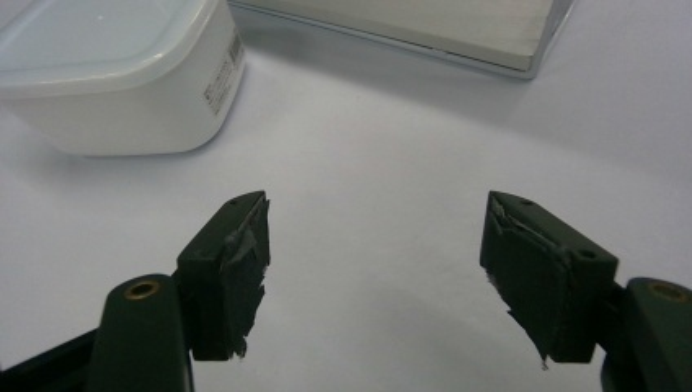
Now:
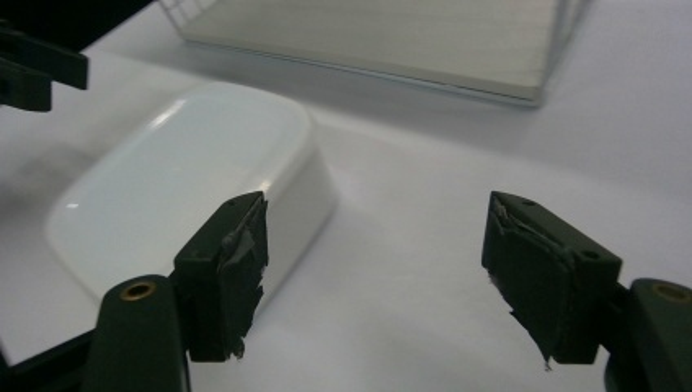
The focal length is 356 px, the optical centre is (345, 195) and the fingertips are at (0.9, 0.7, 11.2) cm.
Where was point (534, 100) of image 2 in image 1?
[526, 71]
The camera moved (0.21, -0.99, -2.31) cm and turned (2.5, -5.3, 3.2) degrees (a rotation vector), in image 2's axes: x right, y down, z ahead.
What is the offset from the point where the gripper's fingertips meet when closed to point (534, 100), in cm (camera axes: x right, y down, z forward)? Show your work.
Same point in image 1: (526, 71)
Lens distortion: small
Without the rotation = (526, 71) rotated by (-2.5, 5.3, -3.2) degrees = (559, 71)
Parallax in y = 71 - 100 = -29 px
Pixels from centre = 71 - 195 = -124 px
Depth = (focal length * move down - pixels from centre * move ahead) / parallax = (356 * (-0.99) - (-124) * (-2.31)) / (-29) = (-352.44 - 286.44) / (-29) = -638.88 / (-29) = 22.0 cm
Right of the camera = (x - centre x) * depth / focal length = (534 - 345) * 22.0 / 356 = 11.7 cm
Down from the camera = (y - centre y) * depth / focal length = (100 - 195) * 22.0 / 356 = -5.9 cm
From the fingertips = (right, down, depth) - fingertips = (11.7, -5.9, 22.0) - (0.9, 0.7, 11.2) = (10.8, -6.6, 10.8) cm
Between the fingers? no
